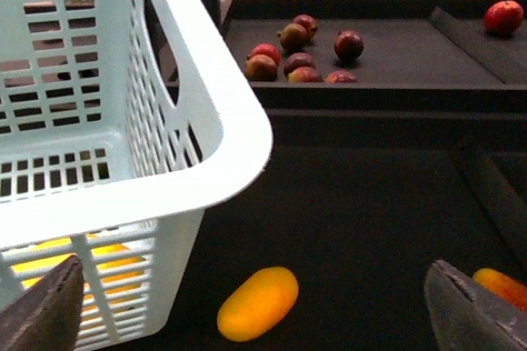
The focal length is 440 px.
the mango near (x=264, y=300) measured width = 6.2 cm.
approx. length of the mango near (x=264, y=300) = 11.2 cm.
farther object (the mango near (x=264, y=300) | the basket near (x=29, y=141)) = The mango.
